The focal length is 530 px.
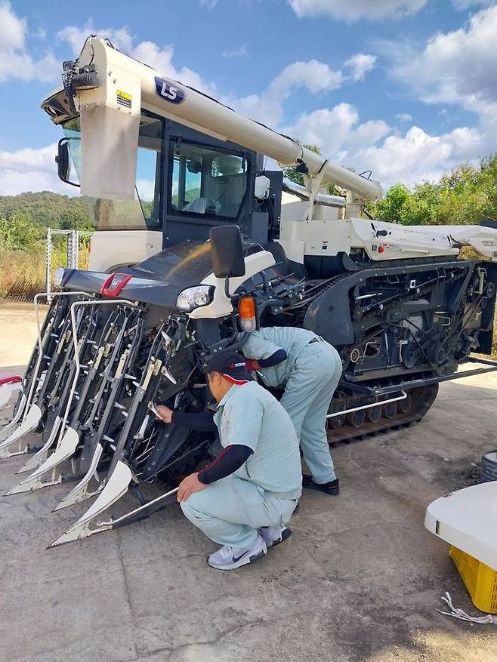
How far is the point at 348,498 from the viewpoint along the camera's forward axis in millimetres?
4035

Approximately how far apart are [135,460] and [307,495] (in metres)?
1.42

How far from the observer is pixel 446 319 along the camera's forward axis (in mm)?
5828

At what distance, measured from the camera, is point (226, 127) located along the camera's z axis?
438 cm

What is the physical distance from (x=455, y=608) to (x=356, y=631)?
0.62 m

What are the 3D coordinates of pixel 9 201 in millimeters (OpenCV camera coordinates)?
(-33195, -18039, 73250)

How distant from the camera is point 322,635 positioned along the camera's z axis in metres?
2.51

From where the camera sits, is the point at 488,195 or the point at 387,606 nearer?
the point at 387,606

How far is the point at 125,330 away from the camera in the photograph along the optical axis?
377 centimetres

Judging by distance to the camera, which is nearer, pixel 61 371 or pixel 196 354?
pixel 196 354

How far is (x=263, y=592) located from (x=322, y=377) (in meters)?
1.48

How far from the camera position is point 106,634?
244cm

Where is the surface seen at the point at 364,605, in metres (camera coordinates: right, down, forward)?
(0.61, 1.44, 2.77)

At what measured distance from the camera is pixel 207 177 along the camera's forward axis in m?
4.78

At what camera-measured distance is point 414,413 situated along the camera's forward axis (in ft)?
19.8

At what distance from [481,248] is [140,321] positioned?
4.09m

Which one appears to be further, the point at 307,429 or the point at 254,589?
the point at 307,429

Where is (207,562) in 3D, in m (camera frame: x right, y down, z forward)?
(-0.24, 1.35, 3.06)

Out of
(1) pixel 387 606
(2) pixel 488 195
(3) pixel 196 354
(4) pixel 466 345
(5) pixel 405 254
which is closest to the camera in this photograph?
(1) pixel 387 606

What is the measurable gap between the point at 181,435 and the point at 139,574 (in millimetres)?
901

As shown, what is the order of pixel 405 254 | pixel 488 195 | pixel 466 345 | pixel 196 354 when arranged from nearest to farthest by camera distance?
1. pixel 196 354
2. pixel 405 254
3. pixel 466 345
4. pixel 488 195

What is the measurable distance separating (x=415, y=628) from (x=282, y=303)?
2.39 metres

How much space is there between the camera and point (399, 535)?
3518 mm
